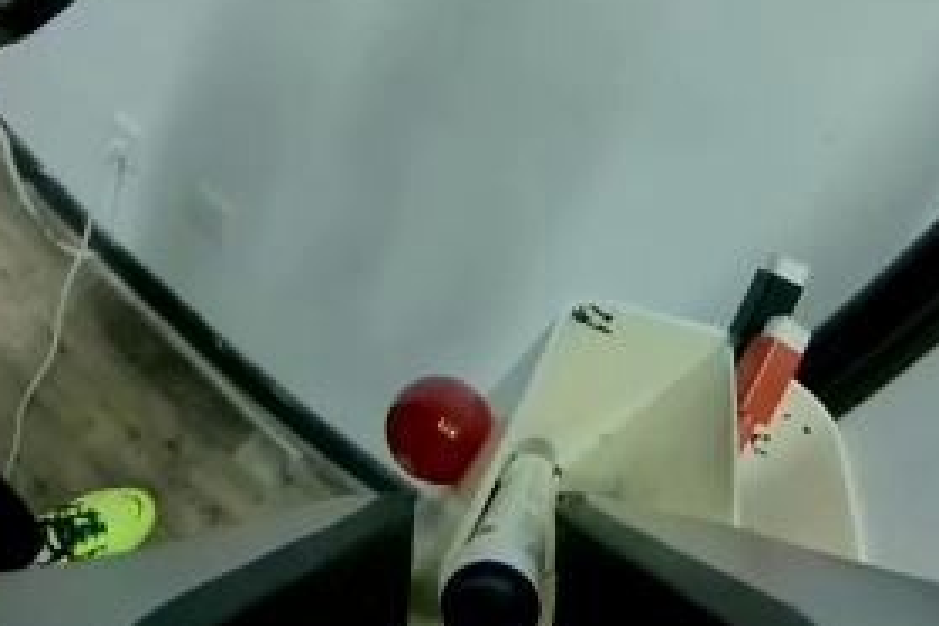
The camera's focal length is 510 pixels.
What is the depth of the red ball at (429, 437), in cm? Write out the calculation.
Actual span ~ 2.9 cm
Endpoints: (406, 468), (469, 385)
Apparent span = sqrt((469 - 406)**2 + (468 - 385)**2) = 104 px
Distance from the camera = focal length * actual span / apparent span = 510 * 2.9 / 104 = 14.2 cm
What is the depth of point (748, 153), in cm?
53.6
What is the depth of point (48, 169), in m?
0.986
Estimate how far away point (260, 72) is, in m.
0.700
